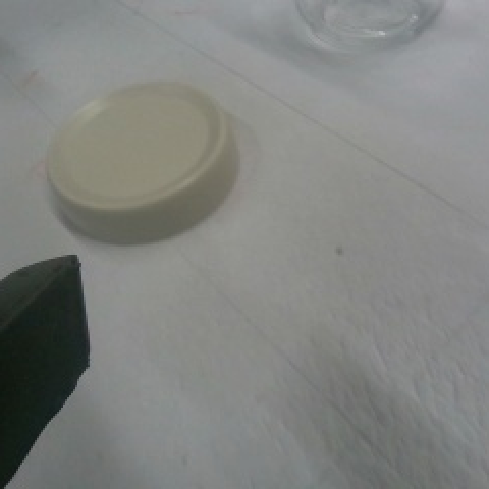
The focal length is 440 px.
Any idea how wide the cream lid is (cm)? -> Approx. 8.3 centimeters
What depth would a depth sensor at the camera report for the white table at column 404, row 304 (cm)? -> Approx. 16.1 centimeters
